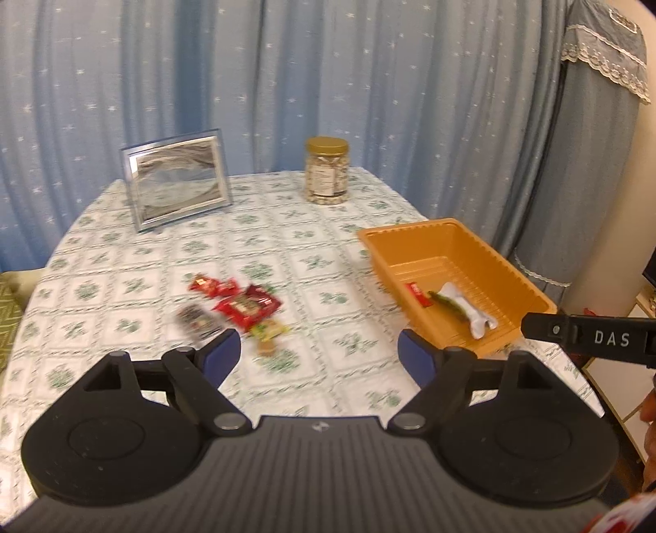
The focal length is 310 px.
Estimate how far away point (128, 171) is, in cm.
49.4
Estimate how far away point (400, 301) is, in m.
0.410
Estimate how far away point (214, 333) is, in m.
0.351
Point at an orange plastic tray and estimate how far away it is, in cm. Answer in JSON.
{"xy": [431, 254], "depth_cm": 53.2}
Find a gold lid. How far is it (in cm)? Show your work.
Location: (315, 145)
Endpoints: (305, 145), (348, 146)
Apparent size = √((348 − 305)² + (146 − 145)²) = 43 px
Actual size ≈ 9.4 cm
Distance from the camera = focal length × actual size ÷ apparent size = 310 × 9.4 ÷ 43 = 67.8 cm
